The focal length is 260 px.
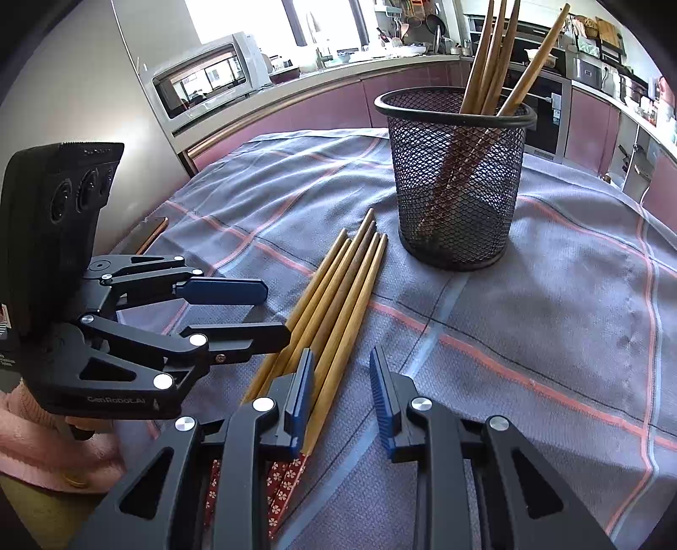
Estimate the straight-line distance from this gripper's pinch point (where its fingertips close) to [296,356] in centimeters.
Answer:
2.5

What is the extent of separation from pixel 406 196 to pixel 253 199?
0.18 m

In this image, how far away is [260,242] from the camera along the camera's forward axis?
212mm

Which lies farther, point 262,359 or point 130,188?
point 130,188

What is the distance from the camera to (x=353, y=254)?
0.571ft

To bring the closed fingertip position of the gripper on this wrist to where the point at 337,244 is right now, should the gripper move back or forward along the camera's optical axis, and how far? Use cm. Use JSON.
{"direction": "forward", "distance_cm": 5.5}

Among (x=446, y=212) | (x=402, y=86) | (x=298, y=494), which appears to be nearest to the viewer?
(x=298, y=494)

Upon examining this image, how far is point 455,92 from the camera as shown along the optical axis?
0.404 feet

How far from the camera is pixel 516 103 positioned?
8.7cm

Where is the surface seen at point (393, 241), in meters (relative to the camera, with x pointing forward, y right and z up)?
(0.178, 0.038, 0.036)

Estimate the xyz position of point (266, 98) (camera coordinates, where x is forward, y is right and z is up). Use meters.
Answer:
(0.550, -0.203, 0.539)

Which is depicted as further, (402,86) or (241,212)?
(402,86)

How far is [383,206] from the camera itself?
20.4cm

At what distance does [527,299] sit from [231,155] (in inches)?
19.45

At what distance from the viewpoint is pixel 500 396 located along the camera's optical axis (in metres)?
0.10

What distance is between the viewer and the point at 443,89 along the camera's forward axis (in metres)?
0.12

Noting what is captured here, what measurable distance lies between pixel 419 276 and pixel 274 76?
1061 mm

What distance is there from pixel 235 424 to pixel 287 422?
1.7 cm

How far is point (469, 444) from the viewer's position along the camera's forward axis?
61 mm

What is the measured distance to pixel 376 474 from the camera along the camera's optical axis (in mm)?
95

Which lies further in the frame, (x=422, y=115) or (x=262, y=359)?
(x=262, y=359)

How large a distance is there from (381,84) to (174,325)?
1.19 m

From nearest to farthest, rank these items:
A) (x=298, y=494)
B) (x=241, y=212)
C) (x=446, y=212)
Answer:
1. (x=298, y=494)
2. (x=446, y=212)
3. (x=241, y=212)

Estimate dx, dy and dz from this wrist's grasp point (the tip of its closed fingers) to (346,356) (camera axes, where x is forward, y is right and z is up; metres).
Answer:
(0.003, 0.002, 0.004)

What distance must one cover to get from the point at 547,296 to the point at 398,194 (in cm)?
11.5

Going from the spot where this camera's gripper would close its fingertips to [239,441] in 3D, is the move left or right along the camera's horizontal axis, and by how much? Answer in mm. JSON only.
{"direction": "left", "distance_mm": 29}

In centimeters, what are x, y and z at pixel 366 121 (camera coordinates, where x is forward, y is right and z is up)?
(88.8, 10.8, 69.9)
